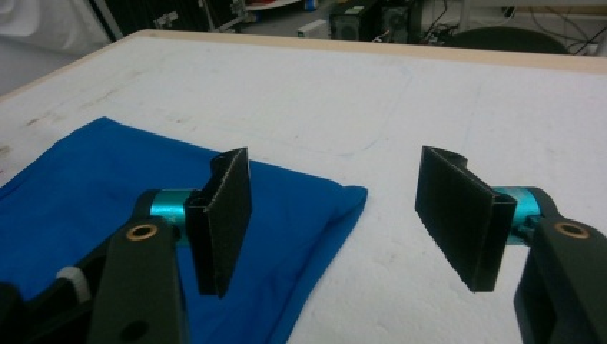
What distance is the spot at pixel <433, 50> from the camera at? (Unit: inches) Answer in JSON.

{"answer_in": 15.6}

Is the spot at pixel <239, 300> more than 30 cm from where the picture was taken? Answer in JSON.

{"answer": false}

